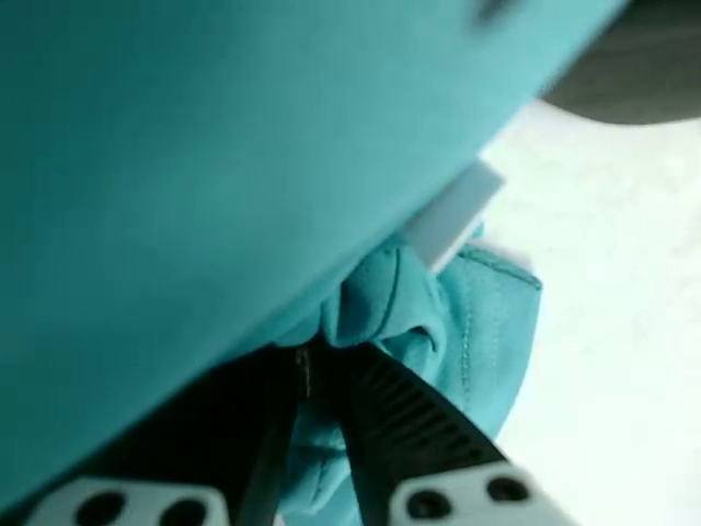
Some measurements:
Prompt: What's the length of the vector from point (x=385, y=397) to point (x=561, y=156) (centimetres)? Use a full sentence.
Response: distance from point (x=385, y=397) to point (x=561, y=156) is roughly 6.6 cm

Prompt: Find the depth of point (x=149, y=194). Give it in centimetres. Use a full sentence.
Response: In camera coordinates, point (x=149, y=194) has a depth of 7.1 cm.

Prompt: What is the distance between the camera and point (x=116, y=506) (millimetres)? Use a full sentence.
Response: The z-distance from the camera to point (x=116, y=506) is 68 mm.

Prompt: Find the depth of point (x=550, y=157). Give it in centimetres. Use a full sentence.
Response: The estimated depth of point (x=550, y=157) from the camera is 11.0 cm.

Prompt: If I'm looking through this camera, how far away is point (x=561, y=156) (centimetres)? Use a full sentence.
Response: The distance from the camera to point (x=561, y=156) is 11.1 cm.

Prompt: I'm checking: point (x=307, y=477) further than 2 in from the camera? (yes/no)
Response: Yes.

